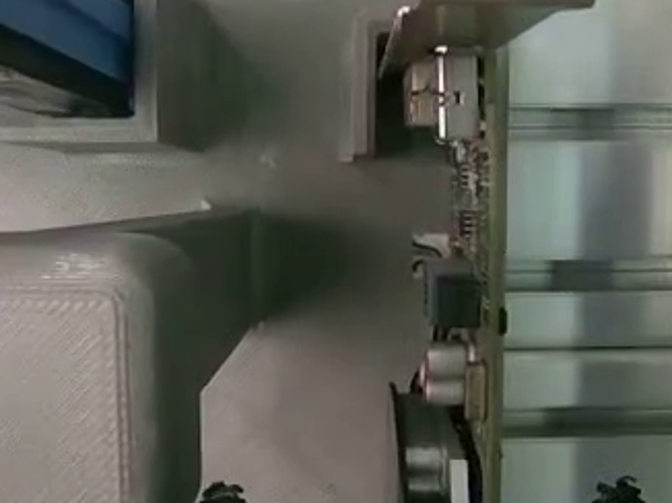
more distant of the spot at pixel (141, 240) / the grey holder at pixel (281, 170): The grey holder at pixel (281, 170).
camera depth of the spot at pixel (374, 306): 20.9 cm.
greater camera distance (the gpu at pixel (458, 295), the spot at pixel (66, 390)): The gpu at pixel (458, 295).
the spot at pixel (617, 413) range from camera: 21.5 cm.
